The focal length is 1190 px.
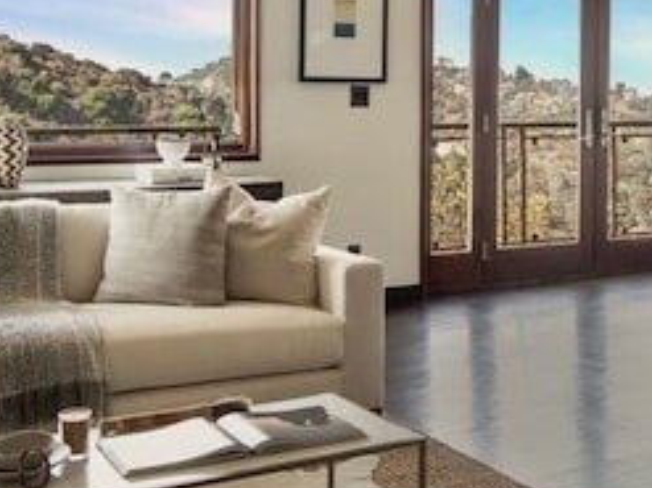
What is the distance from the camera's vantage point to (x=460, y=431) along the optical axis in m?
4.20

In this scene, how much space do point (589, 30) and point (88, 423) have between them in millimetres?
5595

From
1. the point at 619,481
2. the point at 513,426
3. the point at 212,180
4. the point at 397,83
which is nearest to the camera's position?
the point at 619,481

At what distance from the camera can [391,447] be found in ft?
8.93

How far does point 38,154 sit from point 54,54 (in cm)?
52

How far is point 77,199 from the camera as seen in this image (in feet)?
18.8

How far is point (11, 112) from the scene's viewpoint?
614 cm

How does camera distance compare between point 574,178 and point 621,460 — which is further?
point 574,178

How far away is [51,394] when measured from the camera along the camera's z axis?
12.5 ft

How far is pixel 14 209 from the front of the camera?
434 centimetres

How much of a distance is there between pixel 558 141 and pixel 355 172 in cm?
152

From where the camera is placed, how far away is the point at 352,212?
6.94m

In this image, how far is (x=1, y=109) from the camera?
6.12 metres

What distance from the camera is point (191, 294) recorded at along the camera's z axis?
14.2ft

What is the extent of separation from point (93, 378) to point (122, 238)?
29.3 inches

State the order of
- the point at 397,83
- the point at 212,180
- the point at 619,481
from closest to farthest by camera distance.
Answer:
1. the point at 619,481
2. the point at 212,180
3. the point at 397,83

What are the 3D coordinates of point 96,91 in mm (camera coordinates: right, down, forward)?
(-1156, -784, 6312)

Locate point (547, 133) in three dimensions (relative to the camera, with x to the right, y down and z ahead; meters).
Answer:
(1.43, -0.72, 7.56)

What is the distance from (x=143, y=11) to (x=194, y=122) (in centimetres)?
62

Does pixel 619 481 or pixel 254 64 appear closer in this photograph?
pixel 619 481

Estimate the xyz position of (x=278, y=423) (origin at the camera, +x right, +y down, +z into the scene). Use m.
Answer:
(-0.11, 0.42, 2.82)

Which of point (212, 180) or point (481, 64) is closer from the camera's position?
point (212, 180)

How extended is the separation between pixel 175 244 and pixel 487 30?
354 centimetres
